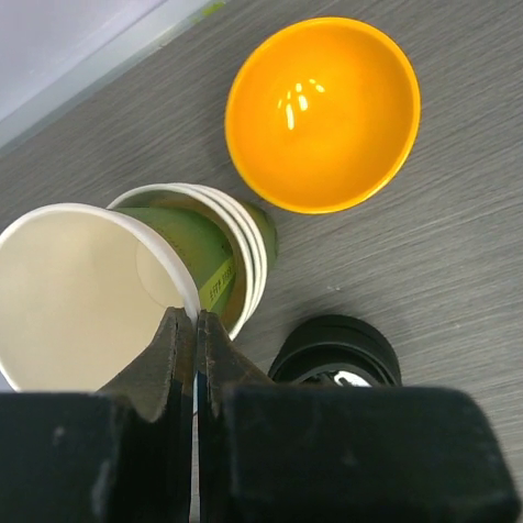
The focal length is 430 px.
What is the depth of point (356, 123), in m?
0.281
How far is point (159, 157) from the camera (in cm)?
35.5
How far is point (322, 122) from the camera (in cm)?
28.8
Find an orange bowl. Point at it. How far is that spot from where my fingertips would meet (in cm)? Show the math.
Where the fingertips would meet: pixel (193, 314), depth: about 14.9 cm
Orange bowl: pixel (323, 119), depth: about 28.8 cm
Ahead = object depth - fingertip depth = 28.8 - 14.9 = 13.9 cm
Right of the fingertips: about 8.4 cm
Down from the fingertips: about -11.4 cm
Straight-line distance = sqrt(ahead^2 + right^2 + down^2) = sqrt(13.9^2 + 8.4^2 + (-11.4)^2) = 19.8 cm
